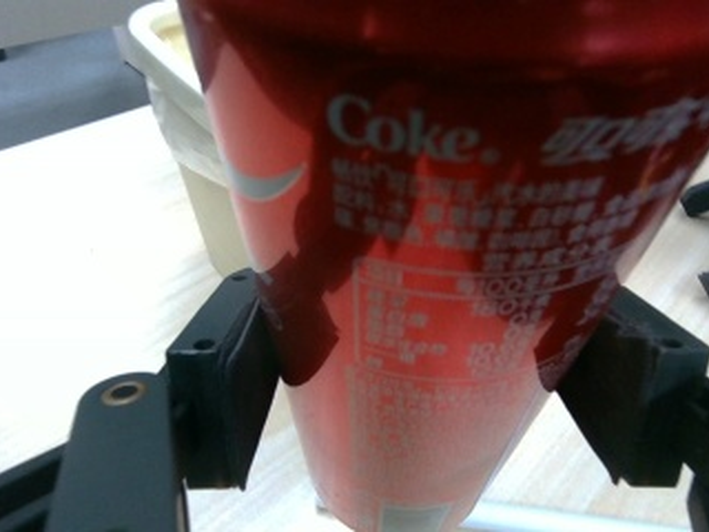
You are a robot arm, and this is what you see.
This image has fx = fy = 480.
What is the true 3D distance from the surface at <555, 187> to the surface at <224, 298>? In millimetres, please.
63 millimeters
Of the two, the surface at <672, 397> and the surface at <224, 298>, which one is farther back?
the surface at <224, 298>
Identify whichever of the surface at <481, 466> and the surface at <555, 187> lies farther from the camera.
the surface at <481, 466>
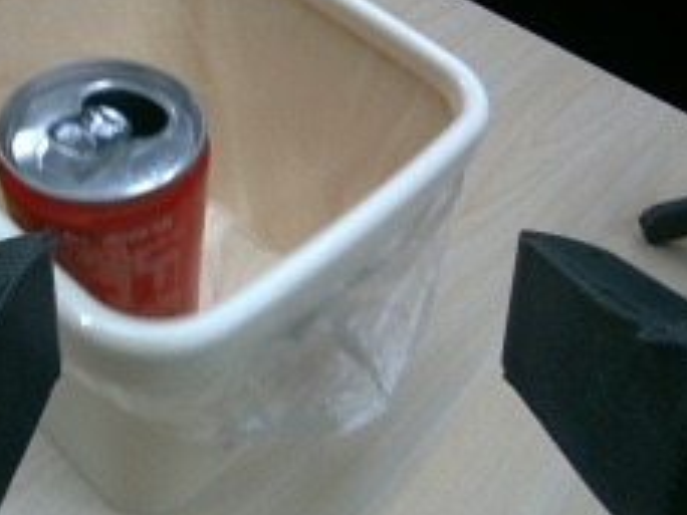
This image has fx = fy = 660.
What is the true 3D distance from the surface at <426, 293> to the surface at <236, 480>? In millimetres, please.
112 millimeters
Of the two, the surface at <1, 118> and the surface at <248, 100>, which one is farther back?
the surface at <248, 100>
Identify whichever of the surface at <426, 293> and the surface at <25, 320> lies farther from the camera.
the surface at <426, 293>
